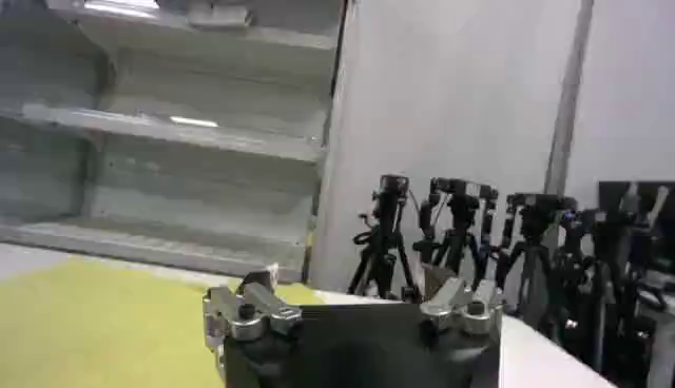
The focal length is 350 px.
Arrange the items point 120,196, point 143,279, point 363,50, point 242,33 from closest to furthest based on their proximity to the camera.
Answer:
point 143,279
point 242,33
point 120,196
point 363,50

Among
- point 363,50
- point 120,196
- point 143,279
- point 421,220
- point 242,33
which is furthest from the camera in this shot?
point 363,50

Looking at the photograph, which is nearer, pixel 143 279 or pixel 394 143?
pixel 143 279

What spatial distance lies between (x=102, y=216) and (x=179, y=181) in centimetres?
32.5

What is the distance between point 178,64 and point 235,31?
488 mm

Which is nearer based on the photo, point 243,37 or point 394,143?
point 243,37

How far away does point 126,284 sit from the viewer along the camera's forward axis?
55.1cm

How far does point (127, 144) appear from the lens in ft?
4.527

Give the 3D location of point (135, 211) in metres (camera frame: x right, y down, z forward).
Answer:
(-0.823, 0.042, 1.385)

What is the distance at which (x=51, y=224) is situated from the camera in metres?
1.141

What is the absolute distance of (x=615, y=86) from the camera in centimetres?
163.8

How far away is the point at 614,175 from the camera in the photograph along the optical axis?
1663 millimetres

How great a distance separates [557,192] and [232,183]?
58.14 inches

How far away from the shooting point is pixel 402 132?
1.587m

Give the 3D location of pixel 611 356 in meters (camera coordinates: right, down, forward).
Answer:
(0.883, 0.511, 1.132)

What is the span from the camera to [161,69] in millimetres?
1387

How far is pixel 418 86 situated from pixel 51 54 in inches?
53.95

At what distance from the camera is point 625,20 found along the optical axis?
64.09 inches

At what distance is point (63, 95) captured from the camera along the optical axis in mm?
1203

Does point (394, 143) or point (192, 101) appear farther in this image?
point (394, 143)

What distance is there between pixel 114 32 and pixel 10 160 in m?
0.515

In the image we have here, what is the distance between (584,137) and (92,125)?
199.4 cm

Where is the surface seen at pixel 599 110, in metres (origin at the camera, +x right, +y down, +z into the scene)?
(1.223, -0.429, 1.639)
